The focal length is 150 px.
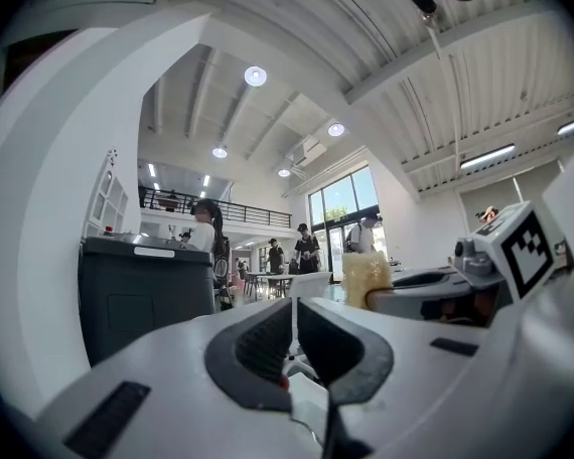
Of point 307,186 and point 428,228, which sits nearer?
point 428,228

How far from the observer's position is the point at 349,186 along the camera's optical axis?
5.619 metres

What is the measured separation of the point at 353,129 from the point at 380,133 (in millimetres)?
502

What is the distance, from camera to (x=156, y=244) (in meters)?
0.433

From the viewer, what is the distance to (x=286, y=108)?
12.752 feet

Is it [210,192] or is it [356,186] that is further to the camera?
[210,192]

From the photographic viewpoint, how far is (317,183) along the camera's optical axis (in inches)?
270.26

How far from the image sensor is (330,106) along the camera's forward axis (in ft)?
3.834

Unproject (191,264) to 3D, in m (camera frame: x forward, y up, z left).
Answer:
(0.554, -0.144, 0.385)

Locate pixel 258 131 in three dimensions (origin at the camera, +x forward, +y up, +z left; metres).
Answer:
(5.078, 3.755, 1.133)

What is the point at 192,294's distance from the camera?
53.0 centimetres

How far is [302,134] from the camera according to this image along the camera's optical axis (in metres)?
4.959

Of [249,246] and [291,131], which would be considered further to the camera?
[249,246]

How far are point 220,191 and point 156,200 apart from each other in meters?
2.645

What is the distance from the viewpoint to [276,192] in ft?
24.805

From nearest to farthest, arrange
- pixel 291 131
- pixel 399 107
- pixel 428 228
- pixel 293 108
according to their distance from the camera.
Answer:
pixel 399 107, pixel 428 228, pixel 293 108, pixel 291 131

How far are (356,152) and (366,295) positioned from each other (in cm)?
590.4

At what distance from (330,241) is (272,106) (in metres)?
5.545

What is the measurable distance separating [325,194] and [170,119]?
7087 mm

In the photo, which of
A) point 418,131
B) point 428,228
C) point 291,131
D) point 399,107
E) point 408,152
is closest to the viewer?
point 399,107

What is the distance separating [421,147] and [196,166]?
22.927ft

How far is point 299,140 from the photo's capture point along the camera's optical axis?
208.36 inches

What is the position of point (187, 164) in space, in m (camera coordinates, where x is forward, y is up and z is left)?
(5.095, 2.524, 3.969)
